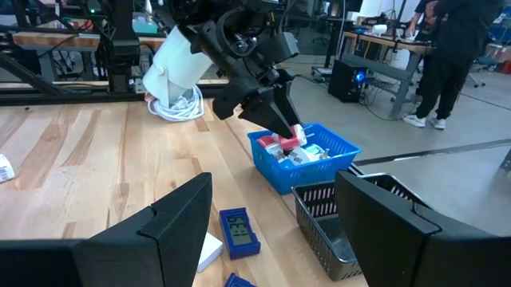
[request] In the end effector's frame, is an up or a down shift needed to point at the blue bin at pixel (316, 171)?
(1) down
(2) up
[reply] (1) down
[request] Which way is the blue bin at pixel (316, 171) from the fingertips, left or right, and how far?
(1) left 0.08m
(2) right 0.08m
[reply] (2) right 0.08m
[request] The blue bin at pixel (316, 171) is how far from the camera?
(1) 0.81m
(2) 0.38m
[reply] (2) 0.38m
